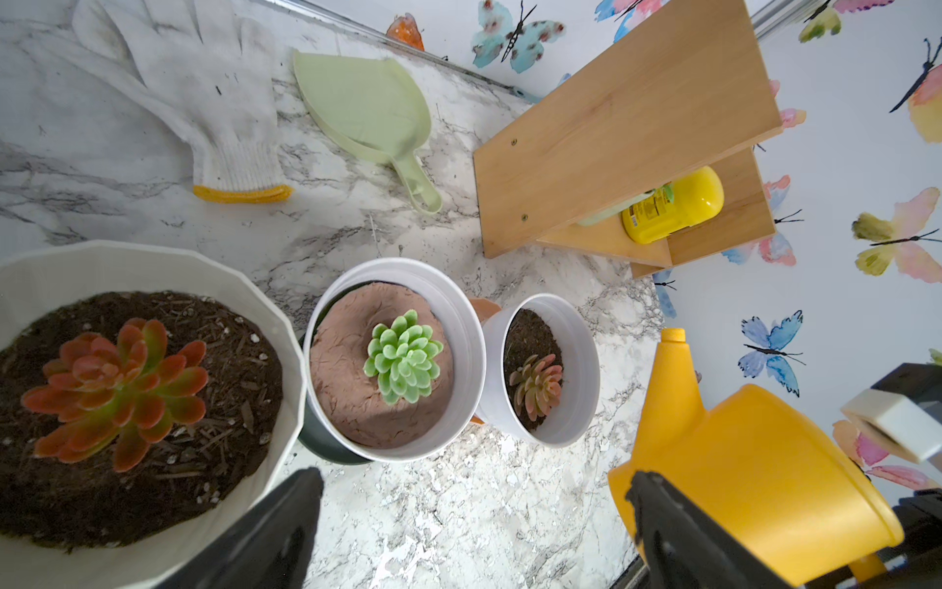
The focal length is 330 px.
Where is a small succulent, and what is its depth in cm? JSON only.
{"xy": [536, 384], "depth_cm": 30.7}
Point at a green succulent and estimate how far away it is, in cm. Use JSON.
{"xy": [403, 357], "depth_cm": 23.0}
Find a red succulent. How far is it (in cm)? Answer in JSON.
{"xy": [114, 388], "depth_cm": 14.9}
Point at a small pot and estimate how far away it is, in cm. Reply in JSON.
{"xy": [577, 357], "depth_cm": 35.6}
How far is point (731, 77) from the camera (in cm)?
26.4
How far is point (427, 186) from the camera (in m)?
0.371
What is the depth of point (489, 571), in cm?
35.1
